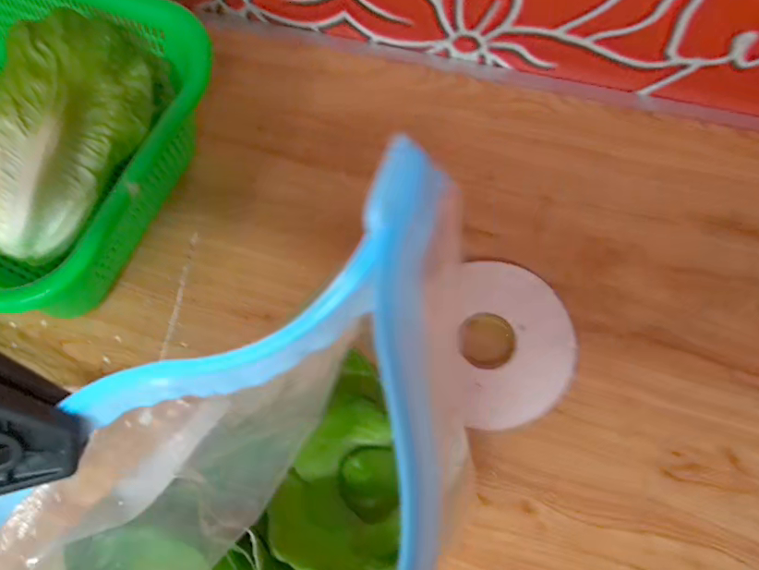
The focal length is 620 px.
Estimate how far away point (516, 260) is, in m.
0.48
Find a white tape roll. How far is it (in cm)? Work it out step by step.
Position in the image: (515, 391)
Opposite edges: (516, 266), (516, 426)
Size in the image = 426 - 266 = 160 px
True size: about 11.5 cm
Depth = focal length * true size / size in the image = 620 * 11.5 / 160 = 44.6 cm
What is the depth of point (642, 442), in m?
0.42
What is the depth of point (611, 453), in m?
0.42
